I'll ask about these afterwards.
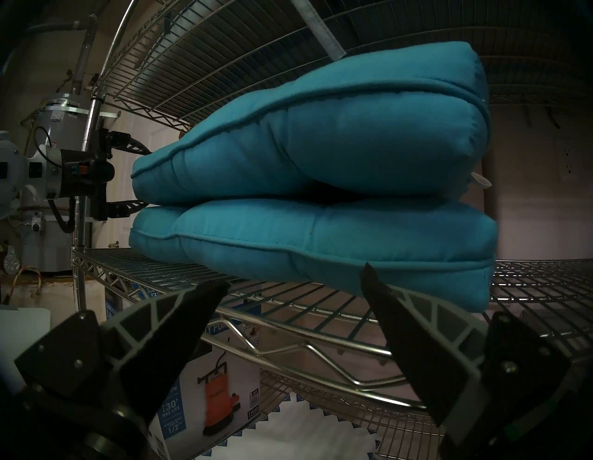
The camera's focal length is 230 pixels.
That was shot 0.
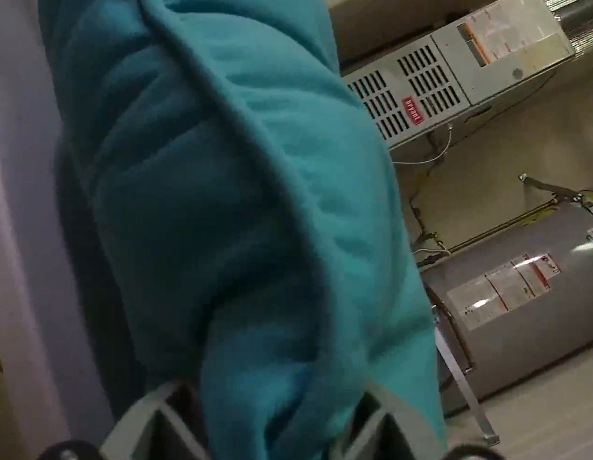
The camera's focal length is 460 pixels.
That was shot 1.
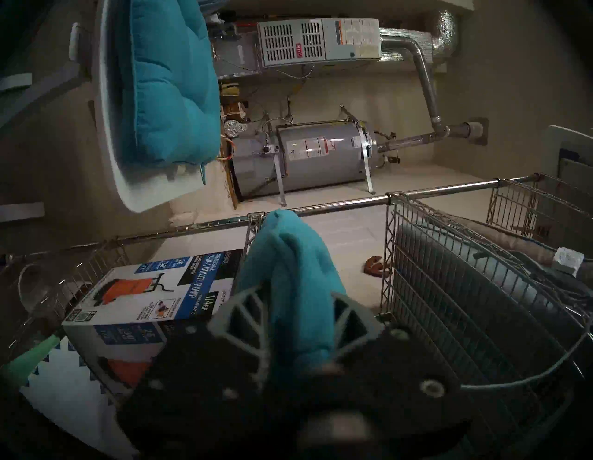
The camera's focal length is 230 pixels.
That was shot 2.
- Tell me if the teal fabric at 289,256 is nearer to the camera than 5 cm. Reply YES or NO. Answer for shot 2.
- NO
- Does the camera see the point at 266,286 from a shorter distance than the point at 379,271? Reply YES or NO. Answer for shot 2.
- YES
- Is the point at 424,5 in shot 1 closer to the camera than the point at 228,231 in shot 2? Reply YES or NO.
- NO
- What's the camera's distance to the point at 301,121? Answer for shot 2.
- about 248.3 cm
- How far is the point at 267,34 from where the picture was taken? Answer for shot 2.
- about 155.5 cm
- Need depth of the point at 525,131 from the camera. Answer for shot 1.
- about 242.1 cm
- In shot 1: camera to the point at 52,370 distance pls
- about 14.9 cm
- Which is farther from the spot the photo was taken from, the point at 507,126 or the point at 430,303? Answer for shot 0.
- the point at 507,126
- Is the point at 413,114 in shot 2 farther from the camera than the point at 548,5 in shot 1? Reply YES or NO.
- YES
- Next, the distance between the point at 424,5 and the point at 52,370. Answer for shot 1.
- about 241.0 cm
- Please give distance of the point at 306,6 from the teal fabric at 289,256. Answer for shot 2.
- about 261.0 cm
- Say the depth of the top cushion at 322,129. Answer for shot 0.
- about 13.2 cm
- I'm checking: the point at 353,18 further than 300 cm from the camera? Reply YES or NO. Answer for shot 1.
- NO
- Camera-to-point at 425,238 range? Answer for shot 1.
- about 231.0 cm
